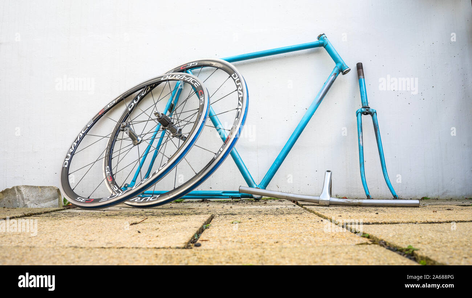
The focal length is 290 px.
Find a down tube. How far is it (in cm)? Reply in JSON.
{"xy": [299, 129], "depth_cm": 120.2}
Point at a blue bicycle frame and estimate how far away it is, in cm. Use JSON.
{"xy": [288, 145], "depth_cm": 120.5}
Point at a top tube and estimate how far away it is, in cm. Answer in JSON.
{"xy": [297, 48], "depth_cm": 128.5}
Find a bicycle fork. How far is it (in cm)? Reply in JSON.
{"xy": [377, 135], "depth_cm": 118.4}
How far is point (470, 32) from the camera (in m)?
1.37
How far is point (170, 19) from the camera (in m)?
1.38
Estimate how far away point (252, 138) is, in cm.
131.8
